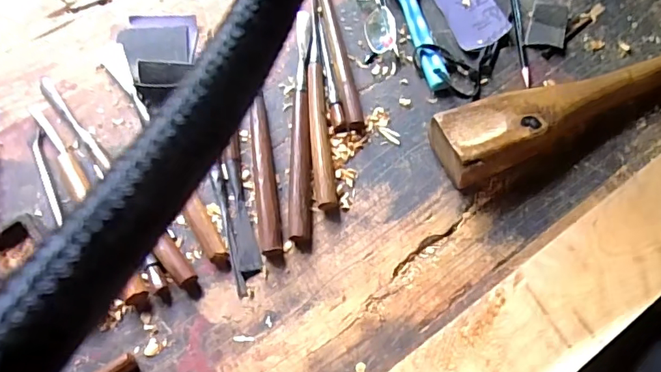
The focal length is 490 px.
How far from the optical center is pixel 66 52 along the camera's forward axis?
0.556m

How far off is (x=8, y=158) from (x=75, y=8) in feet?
0.595

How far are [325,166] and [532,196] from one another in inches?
7.76

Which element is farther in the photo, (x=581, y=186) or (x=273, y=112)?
(x=273, y=112)

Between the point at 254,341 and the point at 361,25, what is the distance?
345 mm

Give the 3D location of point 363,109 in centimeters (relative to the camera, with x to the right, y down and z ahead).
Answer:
(3.5, -7.7, 49.9)

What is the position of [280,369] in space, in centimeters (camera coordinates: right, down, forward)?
(-3.9, 15.0, 40.0)

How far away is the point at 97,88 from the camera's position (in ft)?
1.745

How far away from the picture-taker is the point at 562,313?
0.333 meters

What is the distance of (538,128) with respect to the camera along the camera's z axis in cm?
42.8

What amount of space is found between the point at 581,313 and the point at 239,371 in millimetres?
272

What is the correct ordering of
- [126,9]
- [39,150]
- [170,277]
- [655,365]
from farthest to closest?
[126,9] > [39,150] > [170,277] > [655,365]

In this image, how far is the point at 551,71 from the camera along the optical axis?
503 millimetres

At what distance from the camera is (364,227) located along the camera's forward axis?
445 millimetres

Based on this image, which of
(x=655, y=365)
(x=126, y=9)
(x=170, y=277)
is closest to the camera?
(x=655, y=365)

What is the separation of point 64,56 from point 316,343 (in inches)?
15.63

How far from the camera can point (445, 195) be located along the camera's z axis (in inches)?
17.76

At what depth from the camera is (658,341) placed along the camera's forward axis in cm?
34.7

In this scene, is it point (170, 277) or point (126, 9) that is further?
point (126, 9)

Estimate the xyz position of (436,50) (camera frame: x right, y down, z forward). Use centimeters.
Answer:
(11.2, -14.0, 50.8)

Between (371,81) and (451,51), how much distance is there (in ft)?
0.298

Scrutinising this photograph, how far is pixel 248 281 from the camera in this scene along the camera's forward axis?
1.416 feet
